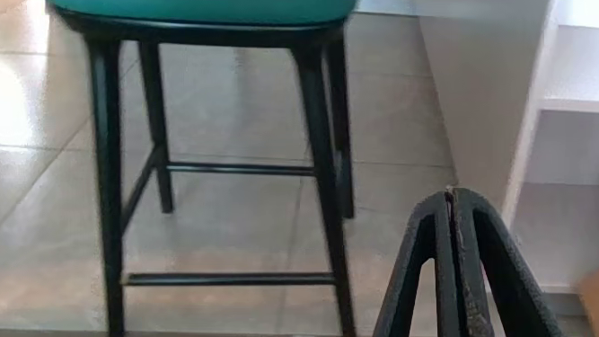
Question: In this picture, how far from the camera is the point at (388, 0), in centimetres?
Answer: approximately 259.6cm

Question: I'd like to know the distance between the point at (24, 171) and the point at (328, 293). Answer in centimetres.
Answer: approximately 85.2cm

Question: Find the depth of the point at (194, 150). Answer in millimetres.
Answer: approximately 1614mm

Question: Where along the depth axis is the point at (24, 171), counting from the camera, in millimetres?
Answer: approximately 1541mm

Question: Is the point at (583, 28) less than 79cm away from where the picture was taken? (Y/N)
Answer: N

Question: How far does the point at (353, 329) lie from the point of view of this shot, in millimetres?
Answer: approximately 1013mm

